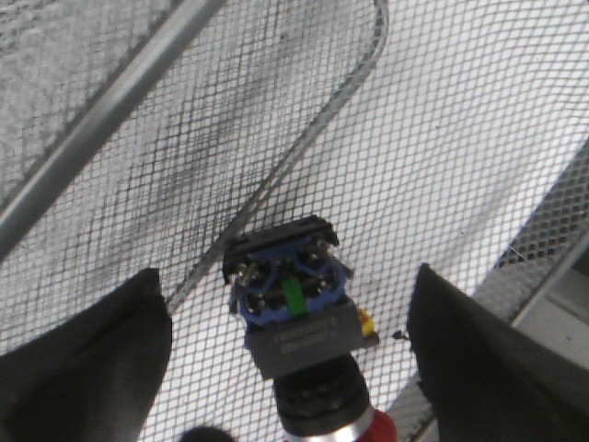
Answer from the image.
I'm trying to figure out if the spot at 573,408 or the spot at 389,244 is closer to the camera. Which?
the spot at 573,408

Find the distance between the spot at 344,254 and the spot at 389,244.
2.5 cm

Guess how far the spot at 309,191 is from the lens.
24.1 cm

